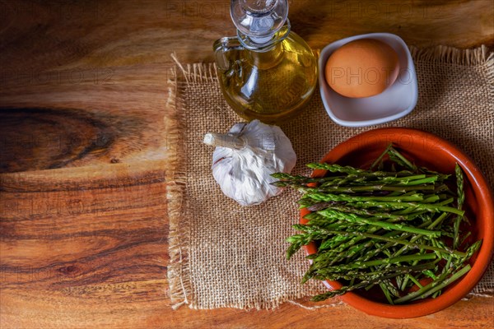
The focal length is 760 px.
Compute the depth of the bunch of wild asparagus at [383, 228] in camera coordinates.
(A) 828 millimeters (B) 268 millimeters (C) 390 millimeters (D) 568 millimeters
(D) 568 millimeters
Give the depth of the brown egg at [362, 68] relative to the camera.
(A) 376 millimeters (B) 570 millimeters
(B) 570 millimeters
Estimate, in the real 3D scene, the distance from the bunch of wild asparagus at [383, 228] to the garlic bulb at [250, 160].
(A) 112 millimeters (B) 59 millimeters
(A) 112 millimeters
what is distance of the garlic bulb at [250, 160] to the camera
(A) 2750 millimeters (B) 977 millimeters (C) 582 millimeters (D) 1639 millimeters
(C) 582 millimeters
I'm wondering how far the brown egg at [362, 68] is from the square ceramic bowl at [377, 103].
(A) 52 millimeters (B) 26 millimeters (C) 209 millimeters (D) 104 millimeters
(A) 52 millimeters
